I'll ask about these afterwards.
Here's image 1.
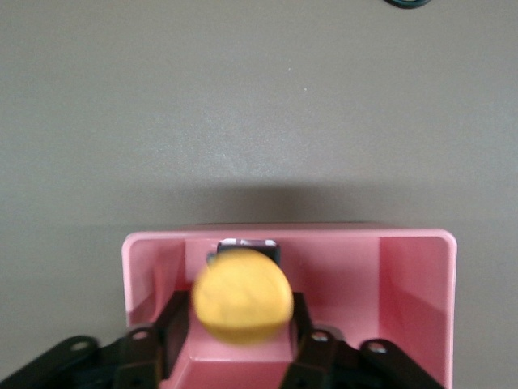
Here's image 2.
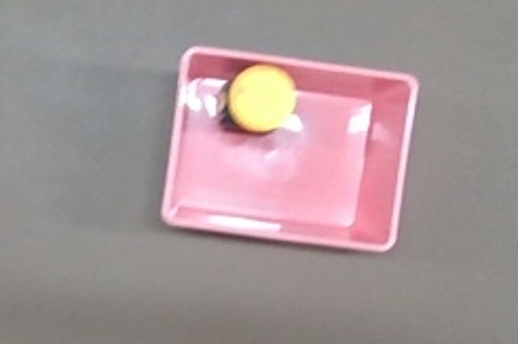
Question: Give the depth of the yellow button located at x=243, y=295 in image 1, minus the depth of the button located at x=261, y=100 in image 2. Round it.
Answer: -36 cm

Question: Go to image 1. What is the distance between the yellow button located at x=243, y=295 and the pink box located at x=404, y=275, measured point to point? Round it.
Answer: 10 cm

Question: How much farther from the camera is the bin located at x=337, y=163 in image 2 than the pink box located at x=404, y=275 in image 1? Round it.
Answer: 39 cm

